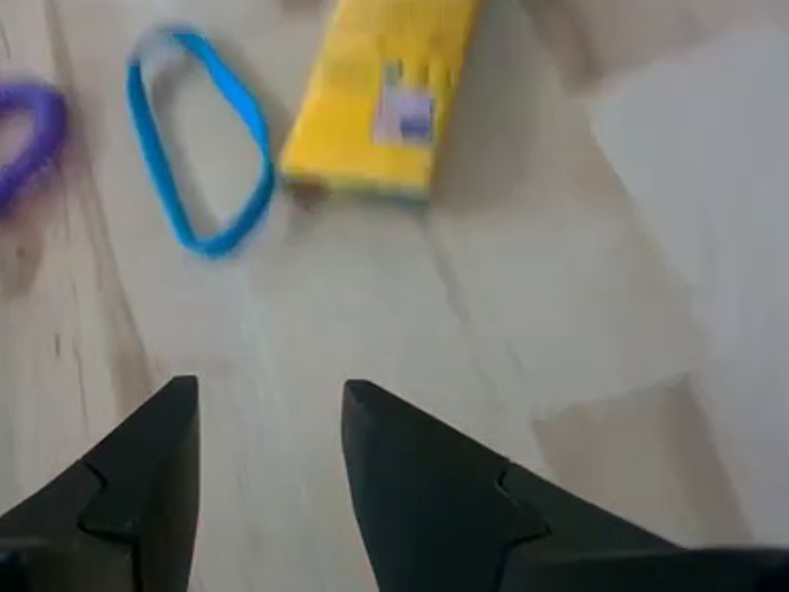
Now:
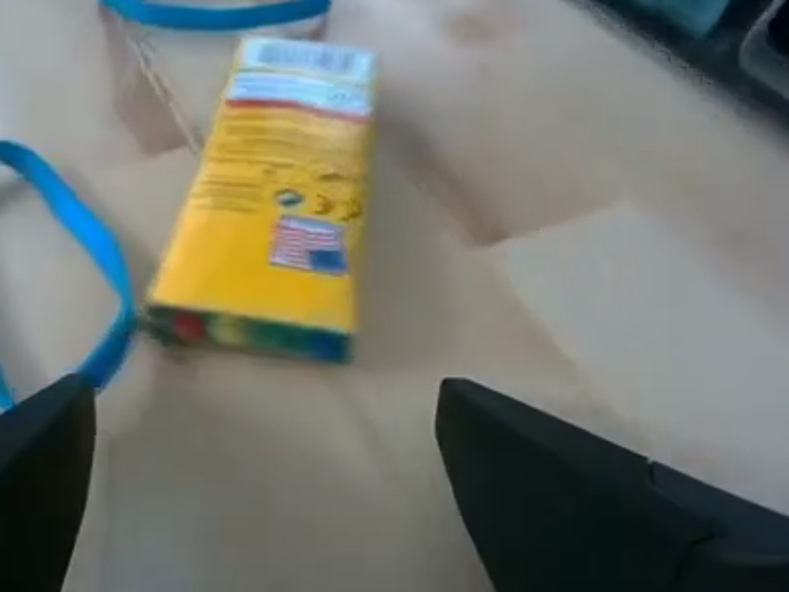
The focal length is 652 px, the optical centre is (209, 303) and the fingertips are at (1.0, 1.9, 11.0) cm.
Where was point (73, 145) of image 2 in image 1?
[228, 12]
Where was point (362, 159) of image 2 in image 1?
[468, 17]
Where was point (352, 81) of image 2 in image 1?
out of view
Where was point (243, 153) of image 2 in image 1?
[363, 24]
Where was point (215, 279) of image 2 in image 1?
[328, 148]
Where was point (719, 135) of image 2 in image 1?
out of view
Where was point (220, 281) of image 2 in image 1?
[332, 149]
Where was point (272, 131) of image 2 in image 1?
out of view
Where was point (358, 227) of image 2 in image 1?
[452, 88]
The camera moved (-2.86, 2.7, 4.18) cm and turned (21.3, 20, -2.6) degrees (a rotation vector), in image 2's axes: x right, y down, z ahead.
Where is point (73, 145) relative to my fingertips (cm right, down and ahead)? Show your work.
Match in image 1: (228, 12)
Lens distortion: small
With the camera's turn undone = (228, 12) rotated by (-21.3, -20, 2.6) degrees = (7, 263)
Disparity in y = 263 - 145 = 118 px
Pixels from centre = 263 - 303 = -40 px
Depth = (focal length * move down - pixels from centre * move ahead) / disparity = (652 * 2.7 - (-40) * 4.18) / 118 = (1760.4 - (-167.2)) / 118 = 1927.6 / 118 = 16.3 cm
Right of the camera = (x - centre x) * depth / focal length = (73 - 209) * 16.3 / 652 = -3.4 cm
Down from the camera = (y - centre y) * depth / focal length = (145 - 303) * 16.3 / 652 = -4.0 cm
Offset = (right, down, depth) - fingertips = (-3.4, -4.0, 16.3) - (1.0, 1.9, 11.0) = (-4.4, -5.9, 5.3) cm
Would closing now pinch that exact spot? no
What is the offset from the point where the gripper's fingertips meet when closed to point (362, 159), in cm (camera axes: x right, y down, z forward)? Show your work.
Match in image 1: (468, 17)
Lens distortion: small
With the camera's turn undone = (468, 17) rotated by (-21.3, -20, 2.6) degrees = (221, 293)
Disparity in x = 221 - 362 = -141 px
Pixels from centre = 221 - 209 = 12 px
Depth = (focal length * move right - pixels from centre * move ahead) / disparity = (652 * (-2.86) - 12 * 4.18) / (-141) = (-1864.72 - 50.16) / (-141) = -1914.88 / (-141) = 13.6 cm
Right of the camera = (x - centre x) * depth / focal length = (362 - 209) * 13.6 / 652 = 3.2 cm
Down from the camera = (y - centre y) * depth / focal length = (159 - 303) * 13.6 / 652 = -3.0 cm
Offset = (right, down, depth) - fingertips = (3.2, -3.0, 13.6) - (1.0, 1.9, 11.0) = (2.2, -4.9, 2.6) cm
Would closing now pinch that exact spot? no
